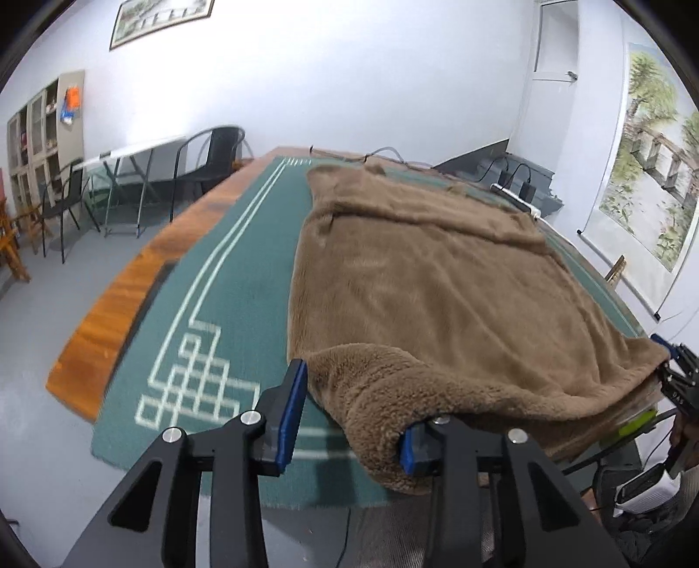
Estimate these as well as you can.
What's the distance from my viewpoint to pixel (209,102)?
Approximately 156.4 cm.
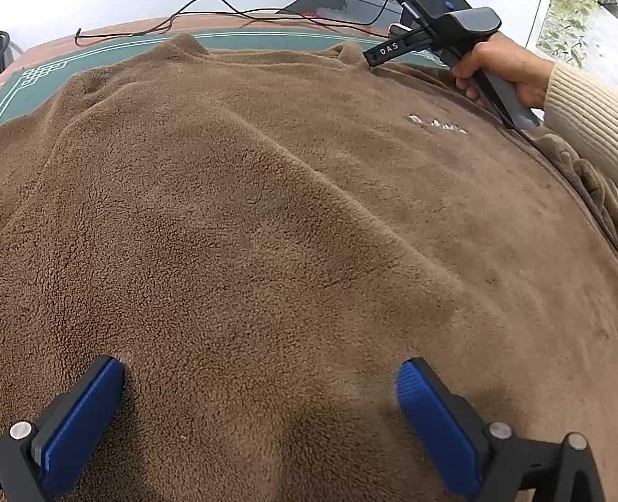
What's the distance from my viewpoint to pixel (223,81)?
Approximately 23.8 cm.
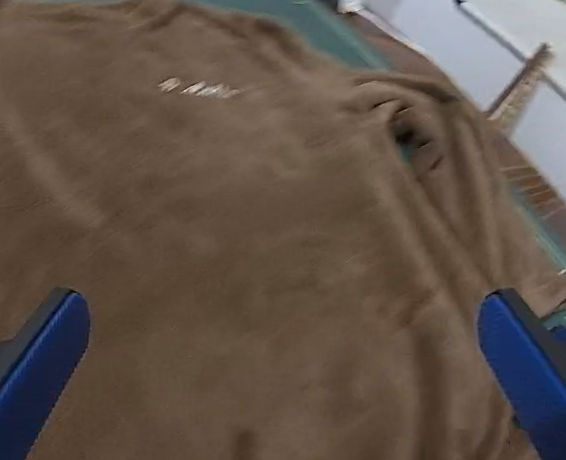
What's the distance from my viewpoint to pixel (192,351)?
Approximately 24.8 cm.
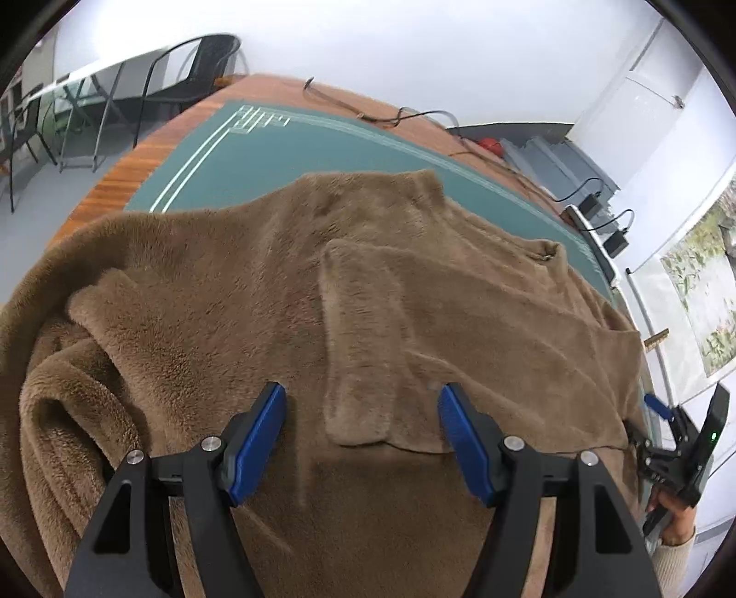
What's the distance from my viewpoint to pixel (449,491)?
Approximately 12.1 cm.
